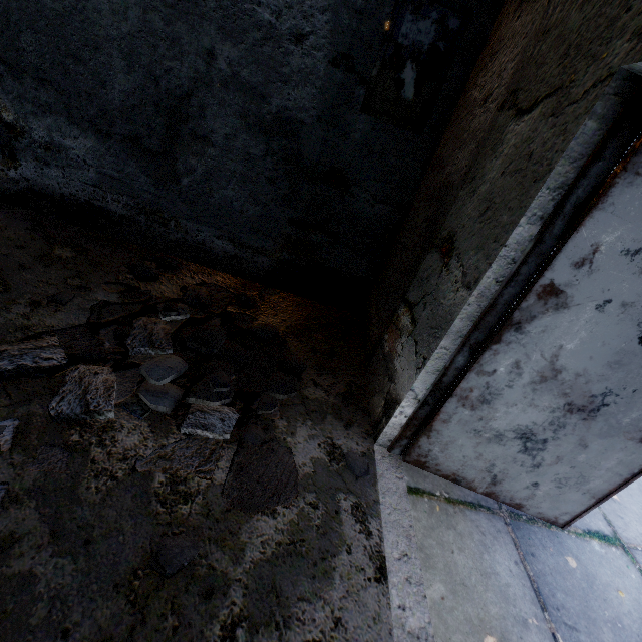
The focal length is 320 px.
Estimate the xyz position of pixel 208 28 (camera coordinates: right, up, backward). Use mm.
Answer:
(-885, 2293, -2518)

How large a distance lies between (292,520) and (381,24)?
345 centimetres

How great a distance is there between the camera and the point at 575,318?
1.53m

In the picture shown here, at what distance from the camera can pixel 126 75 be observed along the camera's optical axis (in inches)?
106

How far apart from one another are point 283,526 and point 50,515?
1.02 meters

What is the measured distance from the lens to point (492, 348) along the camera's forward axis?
169cm

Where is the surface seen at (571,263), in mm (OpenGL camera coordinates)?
(1110, 256, -1424)

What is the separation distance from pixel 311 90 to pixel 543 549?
3.81 m

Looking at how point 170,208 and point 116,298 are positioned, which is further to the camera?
point 170,208

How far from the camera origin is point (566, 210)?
1361 mm

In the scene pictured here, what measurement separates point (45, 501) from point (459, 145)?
10.5ft

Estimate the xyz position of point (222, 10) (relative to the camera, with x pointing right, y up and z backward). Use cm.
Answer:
(-76, 238, -246)

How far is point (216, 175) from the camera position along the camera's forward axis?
3068 mm

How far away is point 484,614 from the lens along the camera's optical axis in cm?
168

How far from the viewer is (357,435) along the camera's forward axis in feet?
7.45

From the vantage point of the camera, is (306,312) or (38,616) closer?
(38,616)

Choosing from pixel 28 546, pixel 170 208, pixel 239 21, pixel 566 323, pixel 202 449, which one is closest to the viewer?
pixel 28 546

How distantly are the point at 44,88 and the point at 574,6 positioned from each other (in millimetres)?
3838

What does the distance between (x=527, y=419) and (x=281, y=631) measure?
1.61 metres

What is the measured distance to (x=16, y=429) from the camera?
5.26ft

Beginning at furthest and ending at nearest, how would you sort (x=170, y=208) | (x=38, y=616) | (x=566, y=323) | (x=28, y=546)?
(x=170, y=208)
(x=566, y=323)
(x=28, y=546)
(x=38, y=616)

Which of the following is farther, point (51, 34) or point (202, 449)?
point (51, 34)

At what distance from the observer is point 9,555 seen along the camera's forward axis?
1.24 m
